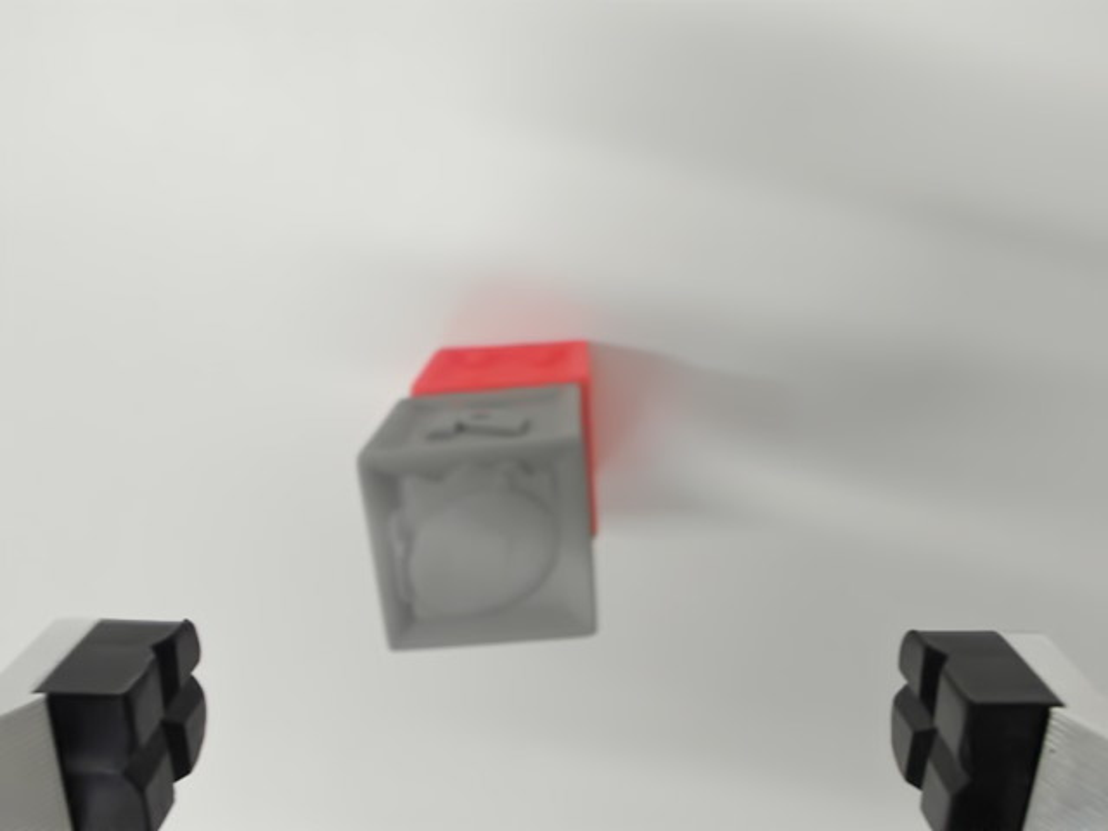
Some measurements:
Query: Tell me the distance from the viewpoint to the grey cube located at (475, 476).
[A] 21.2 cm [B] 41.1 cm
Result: A
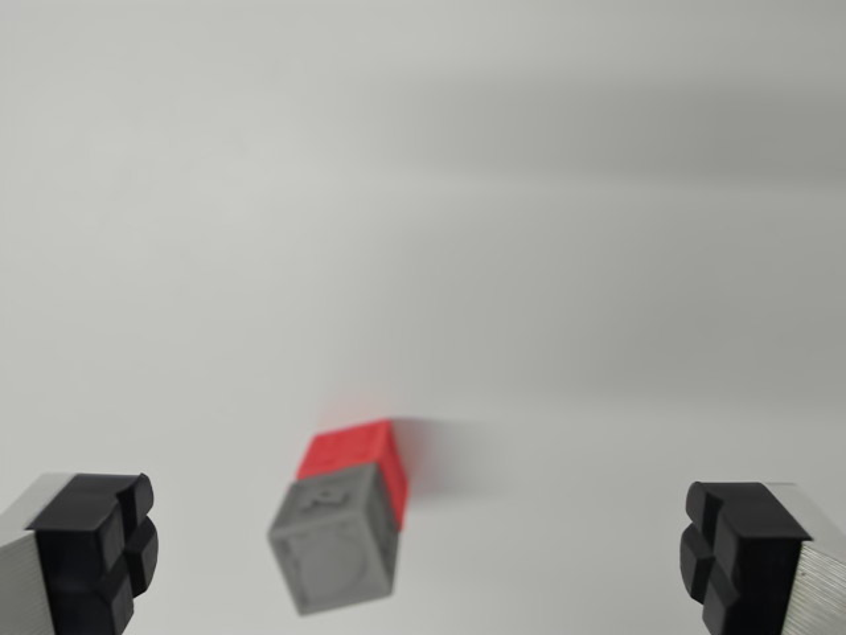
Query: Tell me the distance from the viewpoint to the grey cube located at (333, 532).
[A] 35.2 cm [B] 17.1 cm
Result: A
